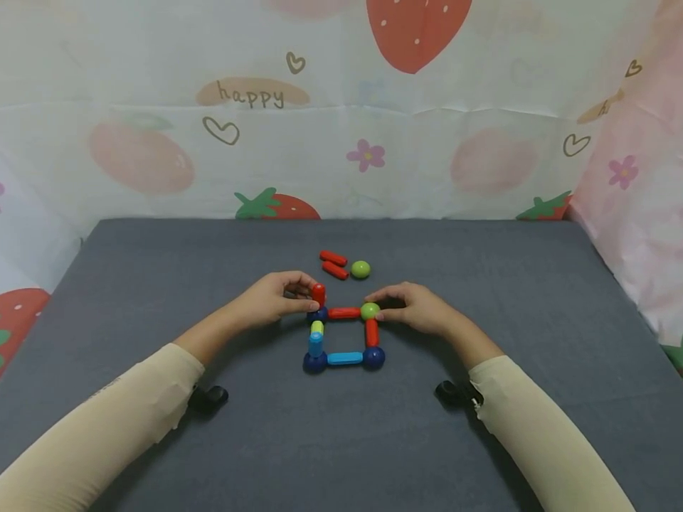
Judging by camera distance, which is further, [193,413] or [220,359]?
[220,359]

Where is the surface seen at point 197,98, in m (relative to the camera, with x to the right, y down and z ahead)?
(-0.205, -0.253, 0.560)

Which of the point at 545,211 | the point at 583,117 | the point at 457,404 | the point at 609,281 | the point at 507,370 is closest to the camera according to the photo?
the point at 507,370

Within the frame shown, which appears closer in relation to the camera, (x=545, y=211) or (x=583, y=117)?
(x=583, y=117)

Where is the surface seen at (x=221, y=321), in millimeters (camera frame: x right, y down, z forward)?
(-151, 93, 492)

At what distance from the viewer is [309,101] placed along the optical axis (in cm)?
57.3

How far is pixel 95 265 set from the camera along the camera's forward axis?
69.2 centimetres

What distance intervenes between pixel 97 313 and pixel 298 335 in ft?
0.99

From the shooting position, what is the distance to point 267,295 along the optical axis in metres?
0.53

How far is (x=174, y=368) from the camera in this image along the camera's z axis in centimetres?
44.1

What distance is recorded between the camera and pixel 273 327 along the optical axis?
1.969ft

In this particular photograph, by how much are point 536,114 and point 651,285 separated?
0.40 meters

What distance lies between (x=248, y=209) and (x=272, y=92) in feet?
0.91

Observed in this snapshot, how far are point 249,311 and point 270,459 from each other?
20.8 cm

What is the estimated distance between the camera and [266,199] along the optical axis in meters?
0.74

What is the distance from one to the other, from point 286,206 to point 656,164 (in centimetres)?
68.4

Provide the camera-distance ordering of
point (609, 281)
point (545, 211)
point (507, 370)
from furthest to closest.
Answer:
point (545, 211) → point (609, 281) → point (507, 370)

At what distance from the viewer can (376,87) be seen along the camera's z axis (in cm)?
55.3

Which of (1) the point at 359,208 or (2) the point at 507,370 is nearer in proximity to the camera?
(2) the point at 507,370

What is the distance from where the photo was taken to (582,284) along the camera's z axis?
0.66 meters

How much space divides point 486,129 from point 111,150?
617 mm

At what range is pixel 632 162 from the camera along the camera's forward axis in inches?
24.96

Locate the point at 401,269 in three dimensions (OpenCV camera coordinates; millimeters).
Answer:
(116, 29, 694)
